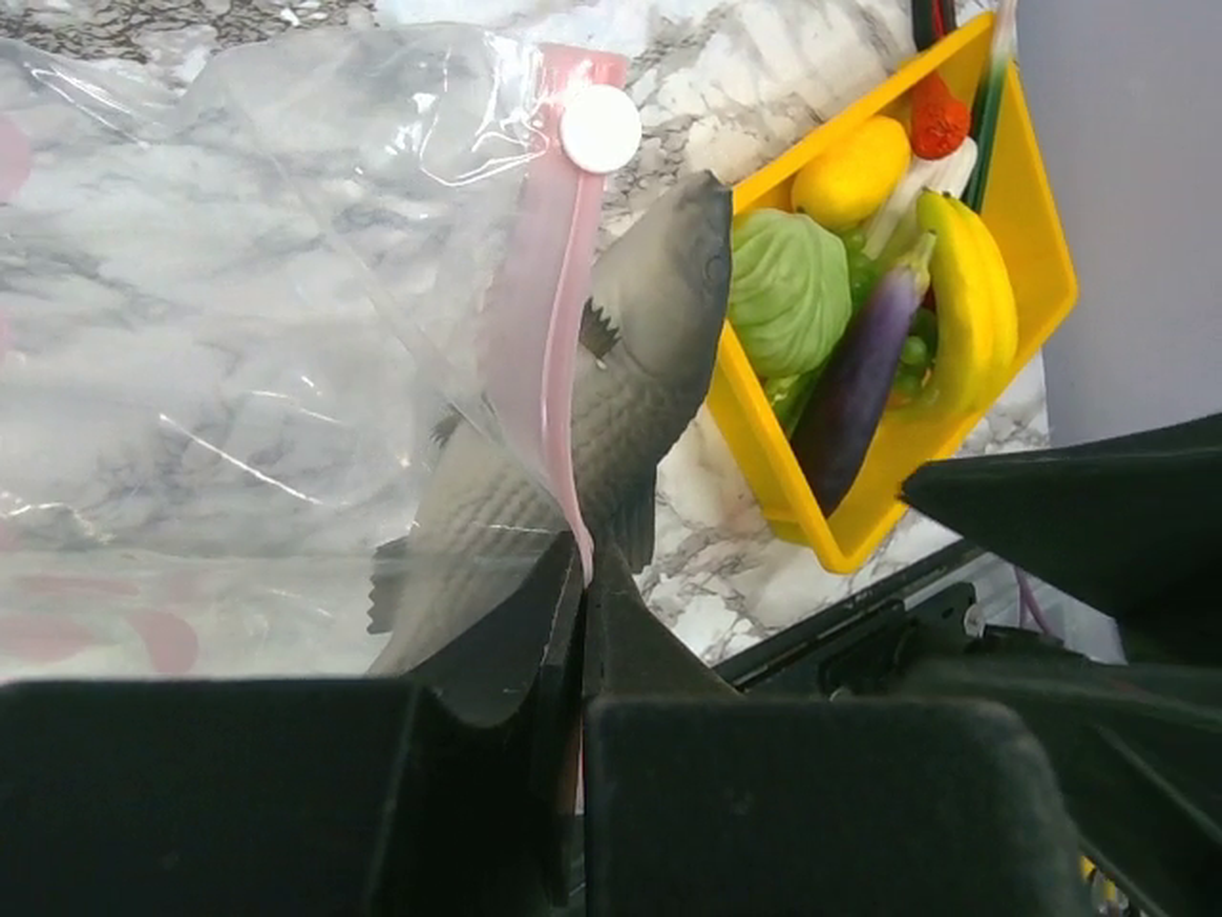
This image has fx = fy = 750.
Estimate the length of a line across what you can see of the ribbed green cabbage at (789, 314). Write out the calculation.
Physical size: about 11.5 cm
Endpoints: (786, 393), (794, 215)
Size in the image = sqrt((794 - 786)^2 + (393 - 215)^2) = 178 px
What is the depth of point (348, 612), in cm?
36.8
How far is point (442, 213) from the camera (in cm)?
38.9
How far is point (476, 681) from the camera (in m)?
0.079
